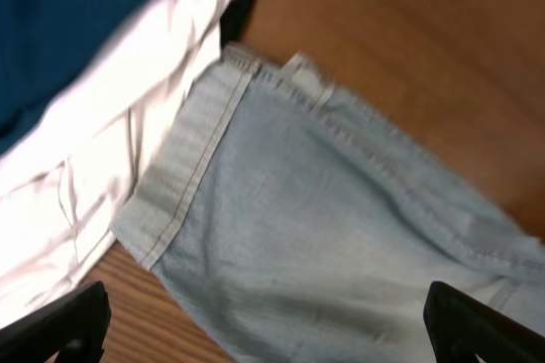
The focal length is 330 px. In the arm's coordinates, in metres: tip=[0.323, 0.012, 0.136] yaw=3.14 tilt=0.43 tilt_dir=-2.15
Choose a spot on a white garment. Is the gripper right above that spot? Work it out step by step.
White garment: at (30, 237)
Where the gripper would land: (219, 209)
Gap right in the image ~ -0.114 m
Gap up in the image ~ -0.009 m
Image right, in the arm's axes = (cos(yaw), sin(yaw)) = (cos(3.14), sin(3.14)) = (-1.000, 0.002)
Image up, in the arm's axes = (-sin(yaw), cos(yaw)) = (-0.002, -1.000)
Move = gap right * image right + gap up * image up = -0.114 * (-1.000, 0.002) + (-0.009) * (-0.002, -1.000) = (0.114, 0.009) m
New position = tip + move = (0.323, 0.012) + (0.114, 0.009) = (0.437, 0.021) m
Distance to move = sqrt(0.114**2 + 0.009**2) = 0.114 m
Lined up (within 0.02 m)? 0.114 >= 0.02, so no
